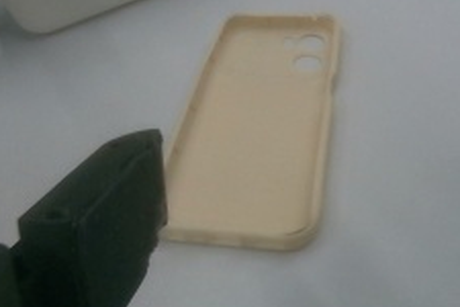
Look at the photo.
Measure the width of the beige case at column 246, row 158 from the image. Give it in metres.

The beige case at column 246, row 158: about 0.08 metres.

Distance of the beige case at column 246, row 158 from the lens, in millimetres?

It's roughly 232 millimetres from the lens.

